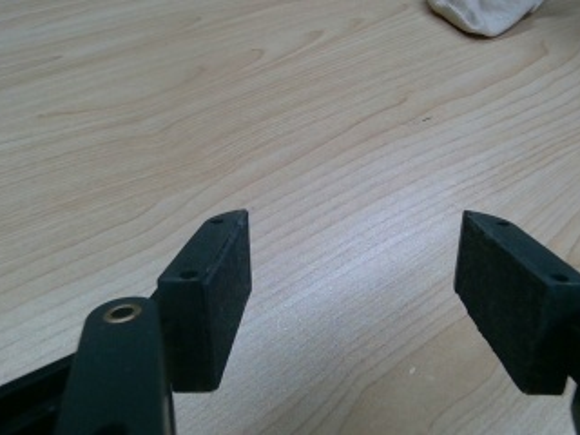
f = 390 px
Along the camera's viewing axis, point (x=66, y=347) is 6.0 inches out.
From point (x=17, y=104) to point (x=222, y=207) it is 5.8 inches.
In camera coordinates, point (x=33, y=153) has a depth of 8.4 inches.
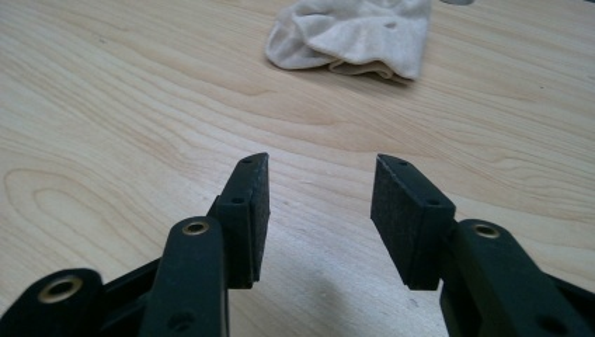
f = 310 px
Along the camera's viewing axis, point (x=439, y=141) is 7.4 inches out.
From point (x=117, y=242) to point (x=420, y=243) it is 5.0 inches.
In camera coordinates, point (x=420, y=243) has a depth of 2.9 inches.
